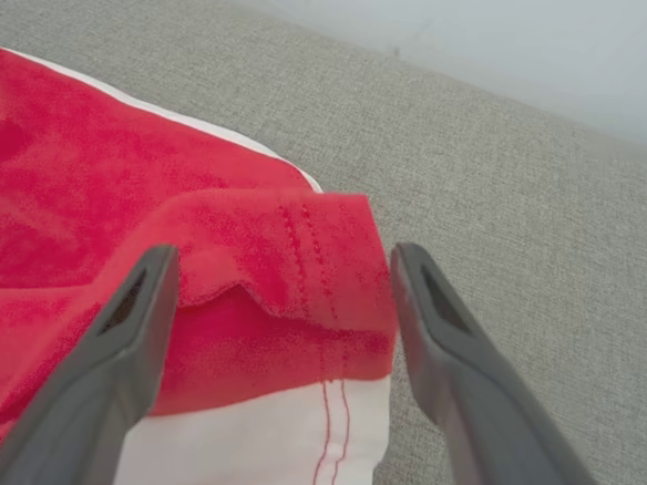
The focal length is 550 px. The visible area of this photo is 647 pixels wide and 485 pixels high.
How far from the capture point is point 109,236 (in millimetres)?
191

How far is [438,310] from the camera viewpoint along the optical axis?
3.50 inches

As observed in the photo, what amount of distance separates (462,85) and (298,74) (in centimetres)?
10.4

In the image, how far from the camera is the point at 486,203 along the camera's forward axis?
24.8cm

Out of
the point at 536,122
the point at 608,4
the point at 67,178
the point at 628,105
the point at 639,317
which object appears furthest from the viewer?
the point at 628,105

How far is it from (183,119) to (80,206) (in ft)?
0.17

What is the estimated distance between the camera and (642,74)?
39.8 centimetres

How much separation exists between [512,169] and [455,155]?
29mm

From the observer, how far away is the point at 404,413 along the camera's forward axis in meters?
0.18

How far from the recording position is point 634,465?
194 mm

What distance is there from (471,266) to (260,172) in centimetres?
9.4

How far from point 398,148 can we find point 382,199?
36 millimetres

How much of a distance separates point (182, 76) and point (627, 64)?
32.7 centimetres

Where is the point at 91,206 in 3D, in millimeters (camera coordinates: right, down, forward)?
(-85, -13, 195)

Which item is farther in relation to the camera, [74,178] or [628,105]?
[628,105]

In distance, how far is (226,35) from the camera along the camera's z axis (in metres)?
0.29

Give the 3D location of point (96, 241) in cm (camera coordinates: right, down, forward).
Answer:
(-8.0, 0.0, 18.9)

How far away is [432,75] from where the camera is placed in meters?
0.32

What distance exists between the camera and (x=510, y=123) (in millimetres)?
294

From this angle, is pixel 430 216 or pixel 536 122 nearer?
pixel 430 216

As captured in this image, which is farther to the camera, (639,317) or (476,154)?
(476,154)

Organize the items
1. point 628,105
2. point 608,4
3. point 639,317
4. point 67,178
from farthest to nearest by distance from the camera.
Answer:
point 628,105
point 608,4
point 639,317
point 67,178

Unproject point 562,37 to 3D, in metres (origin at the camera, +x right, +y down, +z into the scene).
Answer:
(0.176, -0.152, 0.397)
